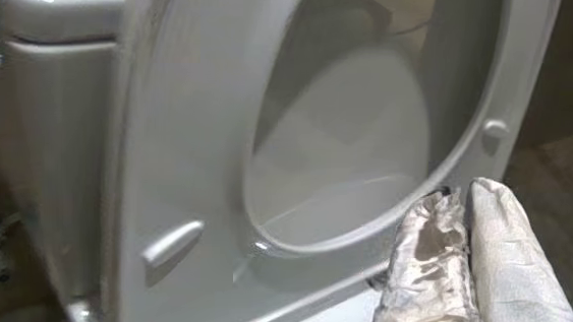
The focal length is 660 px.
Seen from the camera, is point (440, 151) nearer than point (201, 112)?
No

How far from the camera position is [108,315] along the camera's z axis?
486 mm

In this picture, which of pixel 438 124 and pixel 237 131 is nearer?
pixel 237 131

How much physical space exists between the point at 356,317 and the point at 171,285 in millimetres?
227

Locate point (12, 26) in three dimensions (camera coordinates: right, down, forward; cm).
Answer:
(-13.8, -6.8, 37.9)

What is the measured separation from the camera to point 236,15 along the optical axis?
1.218 ft

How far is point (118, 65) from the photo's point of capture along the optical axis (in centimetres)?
38.4

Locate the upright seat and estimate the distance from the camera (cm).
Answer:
(172,112), 39.8 cm

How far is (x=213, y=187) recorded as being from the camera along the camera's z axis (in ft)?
1.456

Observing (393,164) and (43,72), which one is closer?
(43,72)

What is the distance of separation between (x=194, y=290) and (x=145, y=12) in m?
0.223

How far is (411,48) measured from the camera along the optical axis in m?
0.506

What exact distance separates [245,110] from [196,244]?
114 millimetres

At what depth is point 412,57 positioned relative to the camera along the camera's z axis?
1.685ft

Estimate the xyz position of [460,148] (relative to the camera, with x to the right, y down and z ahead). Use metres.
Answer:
(0.157, -0.012, 0.583)

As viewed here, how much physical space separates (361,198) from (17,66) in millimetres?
300

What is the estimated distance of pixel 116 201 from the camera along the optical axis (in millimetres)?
425

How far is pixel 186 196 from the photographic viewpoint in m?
0.440
